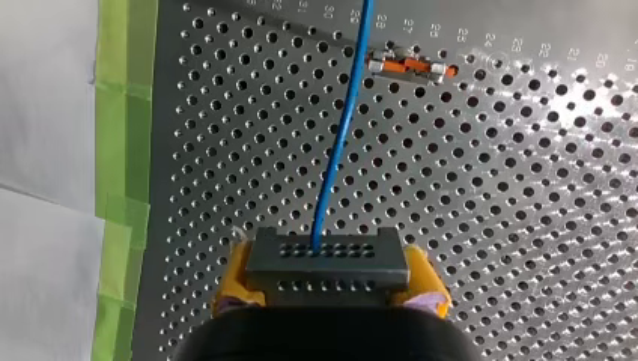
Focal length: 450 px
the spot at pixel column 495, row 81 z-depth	33.9 centimeters
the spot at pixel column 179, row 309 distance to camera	43.8 centimeters
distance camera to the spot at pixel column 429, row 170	37.0 centimeters
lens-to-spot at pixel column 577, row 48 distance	32.5 centimeters
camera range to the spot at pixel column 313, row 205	38.8 centimeters
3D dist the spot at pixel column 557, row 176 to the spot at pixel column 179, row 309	35.3 centimeters
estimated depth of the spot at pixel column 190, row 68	36.8 centimeters
